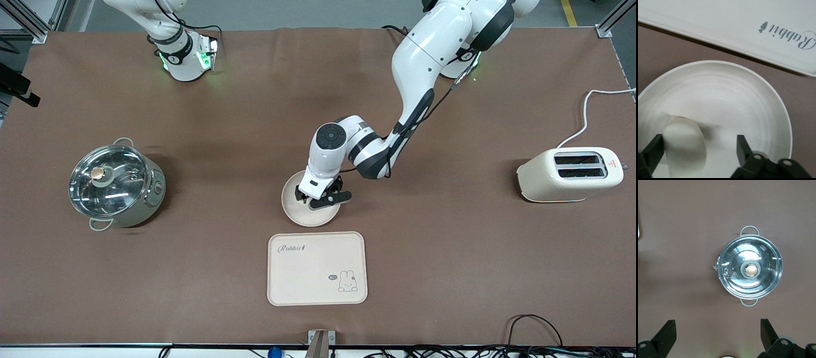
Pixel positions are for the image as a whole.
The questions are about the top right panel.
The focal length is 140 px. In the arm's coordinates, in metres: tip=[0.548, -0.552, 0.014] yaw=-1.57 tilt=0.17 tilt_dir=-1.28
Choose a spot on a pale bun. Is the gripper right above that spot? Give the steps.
Pale bun: pixel (684, 148)
Where the gripper would land: (700, 144)
Offset right in the picture ≈ -0.018 m
Offset up in the picture ≈ 0.007 m (as if seen from straight overhead; perspective puts the point's pixel below the landing spot)
Picture right, in the arm's axes = (cos(yaw), sin(yaw)) = (cos(-1.57), sin(-1.57)) = (0.001, -1.000)
Picture up, in the arm's axes = (-sin(yaw), cos(yaw)) = (1.000, 0.001)
Move = offset right × picture right + offset up × picture up = -0.018 × (0.001, -1.000) + 0.007 × (1.000, 0.001) = (0.007, 0.018) m
Goal = tip + move = (0.548, -0.552) + (0.007, 0.018) = (0.555, -0.534) m
Length of the move = √(0.007² + 0.018²) = 0.019 m
Lined up (within 0.02 m)? 0.019 < 0.02, so yes
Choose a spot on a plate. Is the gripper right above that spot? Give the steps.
Plate: pixel (737, 96)
Where the gripper would land: (700, 144)
Offset right in the picture ≈ 0.048 m
Offset up in the picture ≈ 0.054 m
Picture right, in the arm's axes = (cos(yaw), sin(yaw)) = (cos(-1.57), sin(-1.57)) = (0.001, -1.000)
Picture up, in the arm's axes = (-sin(yaw), cos(yaw)) = (1.000, 0.001)
Move = offset right × picture right + offset up × picture up = 0.048 × (0.001, -1.000) + 0.054 × (1.000, 0.001) = (0.054, -0.048) m
Goal = tip + move = (0.548, -0.552) + (0.054, -0.048) = (0.602, -0.600) m
Length of the move = √(0.054² + (-0.048)²) = 0.072 m
Lined up (within 0.02 m)? 0.072 ≥ 0.02, so no
